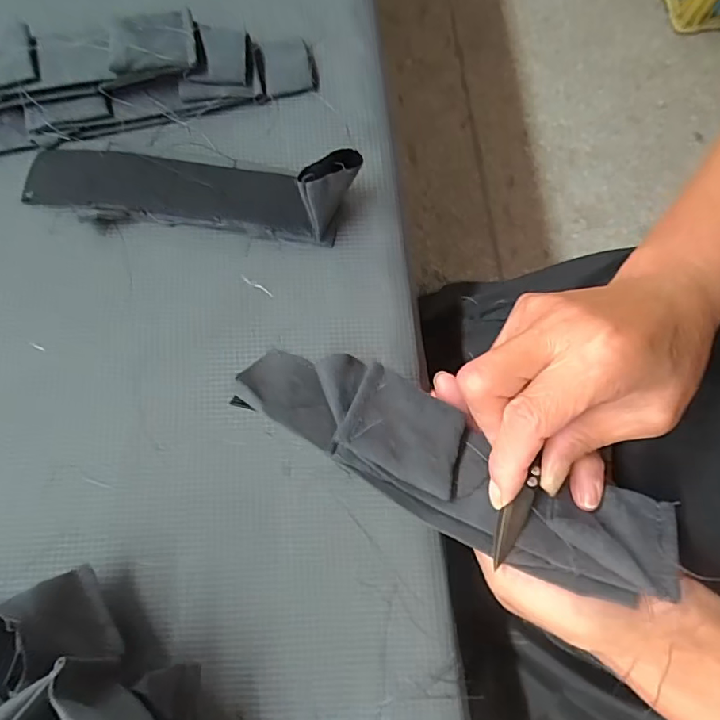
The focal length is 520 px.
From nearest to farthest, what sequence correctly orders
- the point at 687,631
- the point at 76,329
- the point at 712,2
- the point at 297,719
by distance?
1. the point at 687,631
2. the point at 297,719
3. the point at 76,329
4. the point at 712,2

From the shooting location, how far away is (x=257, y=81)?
34.3 centimetres

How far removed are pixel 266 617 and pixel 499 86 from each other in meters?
1.42

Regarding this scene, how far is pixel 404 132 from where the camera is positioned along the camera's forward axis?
1297 millimetres

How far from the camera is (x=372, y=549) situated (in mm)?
276

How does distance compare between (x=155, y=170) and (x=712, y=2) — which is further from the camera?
(x=712, y=2)

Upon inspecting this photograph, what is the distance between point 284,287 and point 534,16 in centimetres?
147.1

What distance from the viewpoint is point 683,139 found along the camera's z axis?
1310mm

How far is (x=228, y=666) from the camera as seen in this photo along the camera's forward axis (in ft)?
0.86

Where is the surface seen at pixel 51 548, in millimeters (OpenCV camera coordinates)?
(-163, 100, 275)

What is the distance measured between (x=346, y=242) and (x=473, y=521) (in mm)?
184

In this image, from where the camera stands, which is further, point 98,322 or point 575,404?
point 98,322

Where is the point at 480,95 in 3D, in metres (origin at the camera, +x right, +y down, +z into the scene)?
(0.309, -0.680, 1.336)

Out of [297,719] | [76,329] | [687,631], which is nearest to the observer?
[687,631]

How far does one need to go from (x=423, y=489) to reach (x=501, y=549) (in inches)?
1.53

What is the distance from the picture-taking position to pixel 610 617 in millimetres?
203

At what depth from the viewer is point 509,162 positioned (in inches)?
50.55

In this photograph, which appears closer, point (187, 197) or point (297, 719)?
point (297, 719)

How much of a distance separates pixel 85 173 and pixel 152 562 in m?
0.24

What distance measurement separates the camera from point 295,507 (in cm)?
28.3

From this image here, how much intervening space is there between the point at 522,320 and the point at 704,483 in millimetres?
136

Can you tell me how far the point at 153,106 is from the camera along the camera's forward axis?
341 mm

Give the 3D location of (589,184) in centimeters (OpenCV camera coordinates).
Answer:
(54.9, -42.0, 124.1)
